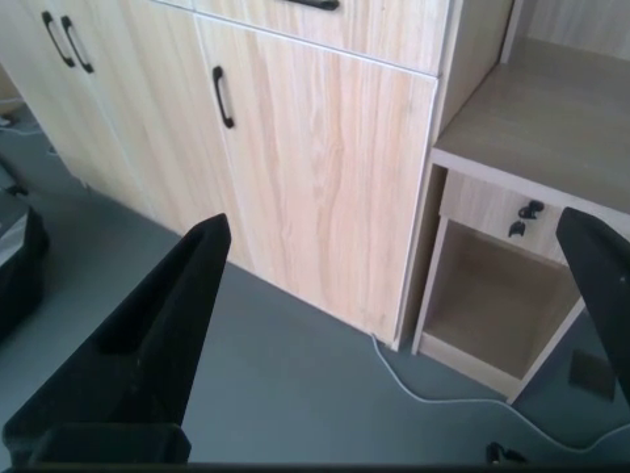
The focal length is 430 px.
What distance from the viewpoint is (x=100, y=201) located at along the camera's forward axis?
1.462 metres

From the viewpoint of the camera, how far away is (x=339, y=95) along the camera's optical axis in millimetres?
640

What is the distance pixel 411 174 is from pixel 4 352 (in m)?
1.120

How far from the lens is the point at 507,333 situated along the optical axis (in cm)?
97.2

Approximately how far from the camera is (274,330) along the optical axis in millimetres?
1136

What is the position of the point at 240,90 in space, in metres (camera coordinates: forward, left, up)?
(0.745, 0.122, 0.246)

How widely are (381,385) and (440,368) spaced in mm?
154

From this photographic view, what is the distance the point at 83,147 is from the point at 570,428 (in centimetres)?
142.8

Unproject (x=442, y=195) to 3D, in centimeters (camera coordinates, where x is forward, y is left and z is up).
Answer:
(73.3, -22.4, 7.0)

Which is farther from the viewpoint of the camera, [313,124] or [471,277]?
[471,277]

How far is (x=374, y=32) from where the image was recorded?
0.547 meters

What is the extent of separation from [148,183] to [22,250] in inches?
13.20

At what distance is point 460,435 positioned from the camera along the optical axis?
938 mm

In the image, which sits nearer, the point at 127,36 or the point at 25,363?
the point at 127,36

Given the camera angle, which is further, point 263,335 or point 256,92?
point 263,335

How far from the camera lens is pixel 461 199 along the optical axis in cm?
65.0

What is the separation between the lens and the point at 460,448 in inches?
36.25

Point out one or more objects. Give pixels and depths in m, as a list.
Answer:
- cupboard (313, 157): 0.754 m
